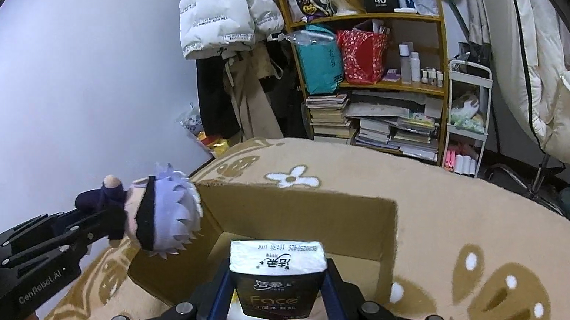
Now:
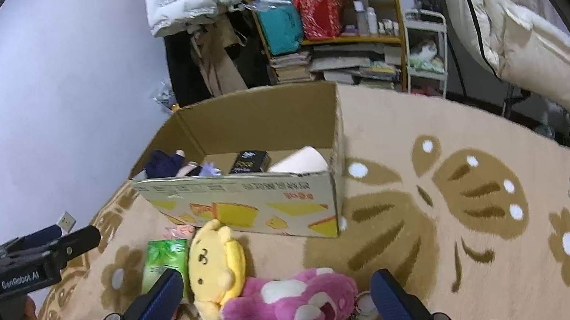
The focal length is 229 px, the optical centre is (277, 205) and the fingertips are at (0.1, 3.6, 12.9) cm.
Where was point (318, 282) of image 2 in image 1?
out of view
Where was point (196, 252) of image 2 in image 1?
out of view
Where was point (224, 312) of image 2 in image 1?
out of view
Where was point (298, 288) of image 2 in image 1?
out of view
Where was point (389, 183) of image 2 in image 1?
[422, 312]
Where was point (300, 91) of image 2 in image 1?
[351, 204]
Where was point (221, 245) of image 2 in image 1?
out of view
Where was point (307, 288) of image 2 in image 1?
out of view
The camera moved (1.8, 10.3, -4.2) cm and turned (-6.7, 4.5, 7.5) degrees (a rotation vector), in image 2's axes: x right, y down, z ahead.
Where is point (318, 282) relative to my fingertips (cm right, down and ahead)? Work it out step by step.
Match in image 1: out of view, so can't triangulate
Depth ≈ 18.4 cm
Right of the camera ≈ 3.5 cm
Down from the camera ≈ 6.5 cm
From the fingertips = (right, down, depth) − fingertips = (3.5, 6.5, 18.4) − (0.1, 3.6, 12.9) = (3.4, 2.9, 5.5) cm
Would closing now pinch that exact spot? no
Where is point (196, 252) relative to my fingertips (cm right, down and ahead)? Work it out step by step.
Match in image 1: out of view, so can't triangulate
Depth ≈ 22.3 cm
Right of the camera ≈ -8.3 cm
Down from the camera ≈ 4.9 cm
From the fingertips = (right, down, depth) − fingertips = (-8.3, 4.9, 22.3) − (0.1, 3.6, 12.9) = (-8.4, 1.3, 9.4) cm
Would closing now pinch that exact spot? no
